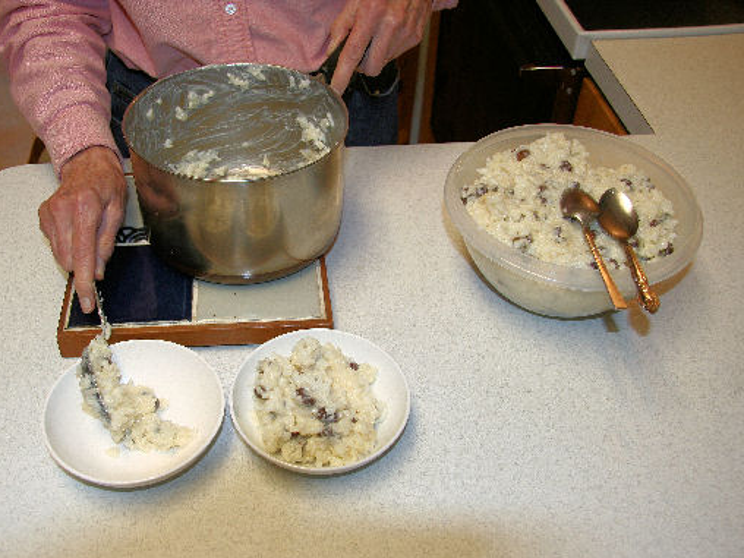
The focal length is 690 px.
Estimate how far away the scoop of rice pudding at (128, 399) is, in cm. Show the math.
Edges: (87, 346), (183, 447)
Physical span ≈ 15.9 cm
Apparent span = √((183 − 87)² + (447 − 346)²) = 139 px
Distance from the camera = focal length × physical span ÷ apparent span = 690 × 15.9 ÷ 139 = 78.9 cm
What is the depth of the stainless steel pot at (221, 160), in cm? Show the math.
Edges: (121, 130), (348, 130)
Physical span ≈ 31.0 cm
Apparent span = 348 − 121 = 227 px
Distance from the camera = focal length × physical span ÷ apparent span = 690 × 31.0 ÷ 227 = 94.2 cm
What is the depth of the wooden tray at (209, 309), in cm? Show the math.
Edges: (58, 324), (330, 297)
Physical span ≈ 35.8 cm
Apparent span = √((330 − 58)² + (324 − 297)²) = 273 px
Distance from the camera = focal length × physical span ÷ apparent span = 690 × 35.8 ÷ 273 = 90.5 cm
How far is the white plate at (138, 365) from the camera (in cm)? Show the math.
Edges: (43, 413), (224, 413)
Physical span ≈ 20.9 cm
Apparent span = 224 − 43 = 181 px
Distance from the camera = focal length × physical span ÷ apparent span = 690 × 20.9 ÷ 181 = 79.7 cm
